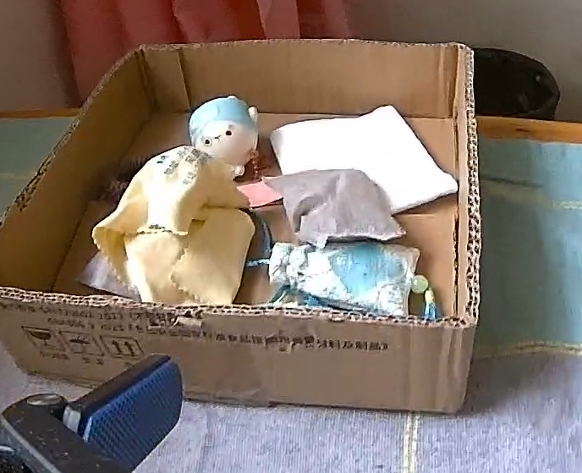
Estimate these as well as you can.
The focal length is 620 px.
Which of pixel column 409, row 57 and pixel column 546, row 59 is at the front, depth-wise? pixel column 409, row 57
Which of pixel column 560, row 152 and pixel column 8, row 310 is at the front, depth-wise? pixel column 8, row 310
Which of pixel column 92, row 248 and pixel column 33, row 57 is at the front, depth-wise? pixel column 92, row 248
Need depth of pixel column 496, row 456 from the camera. ~28.1 cm
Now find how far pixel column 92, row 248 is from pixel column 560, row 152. ~34.0 cm
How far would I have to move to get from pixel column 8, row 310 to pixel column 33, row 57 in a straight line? ~50.4 cm
